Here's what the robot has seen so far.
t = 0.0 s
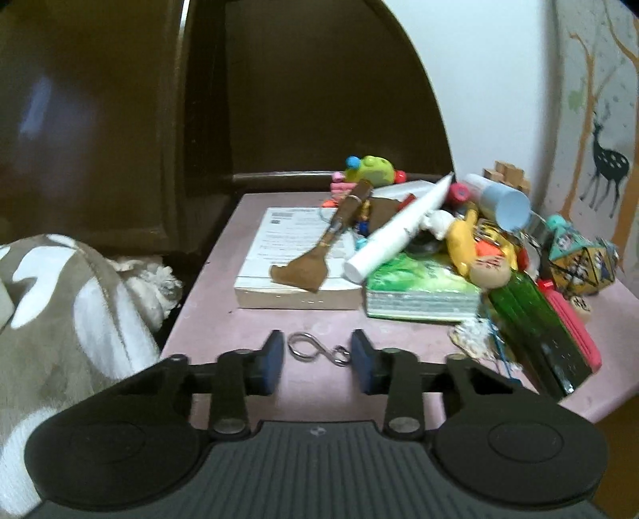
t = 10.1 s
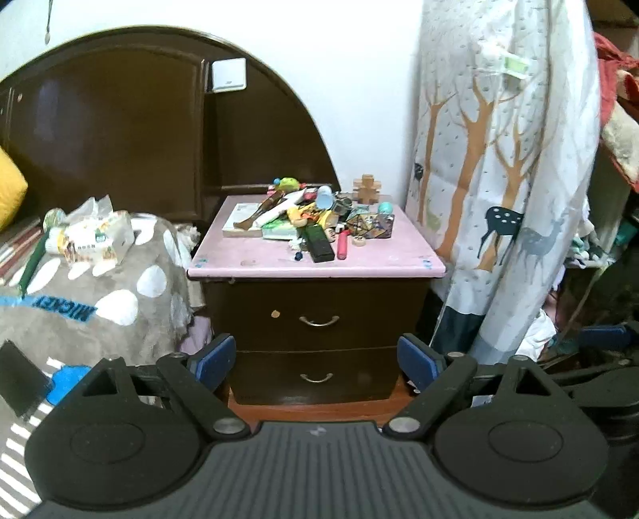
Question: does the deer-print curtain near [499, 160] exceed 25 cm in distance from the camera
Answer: Yes.

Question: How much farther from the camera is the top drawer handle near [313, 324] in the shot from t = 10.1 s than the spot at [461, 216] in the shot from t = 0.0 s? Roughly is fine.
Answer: 34 cm.

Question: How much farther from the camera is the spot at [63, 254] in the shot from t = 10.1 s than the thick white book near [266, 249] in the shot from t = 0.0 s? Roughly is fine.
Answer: 19 cm.

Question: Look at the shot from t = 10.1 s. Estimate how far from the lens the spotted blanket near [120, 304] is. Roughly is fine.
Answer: 39 cm.

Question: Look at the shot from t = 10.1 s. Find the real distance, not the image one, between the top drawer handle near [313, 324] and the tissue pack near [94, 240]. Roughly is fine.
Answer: 44 cm.

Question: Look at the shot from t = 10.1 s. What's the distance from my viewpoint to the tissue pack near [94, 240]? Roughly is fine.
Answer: 42 cm.

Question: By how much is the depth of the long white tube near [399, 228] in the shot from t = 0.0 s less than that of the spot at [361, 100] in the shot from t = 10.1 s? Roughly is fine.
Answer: 51 cm.

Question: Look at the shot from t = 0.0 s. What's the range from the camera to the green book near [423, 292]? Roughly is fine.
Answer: 17 cm.

